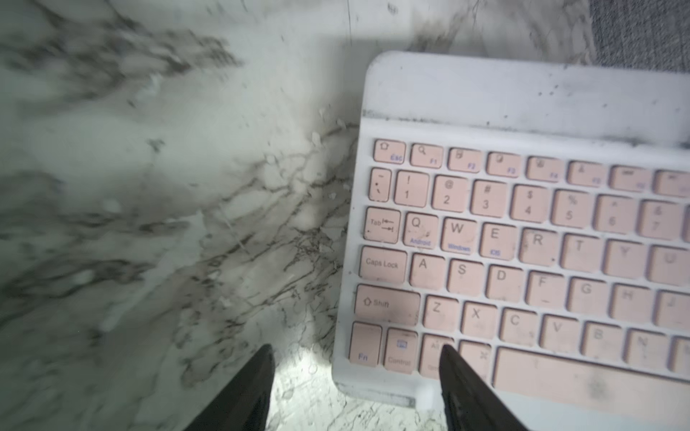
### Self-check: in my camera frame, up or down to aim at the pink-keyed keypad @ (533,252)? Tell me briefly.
Up from the camera's view.

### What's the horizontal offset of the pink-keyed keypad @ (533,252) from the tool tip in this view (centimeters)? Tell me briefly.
7.7 cm to the right, roughly.

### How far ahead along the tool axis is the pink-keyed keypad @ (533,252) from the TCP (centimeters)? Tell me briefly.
Looks like 2.2 cm.

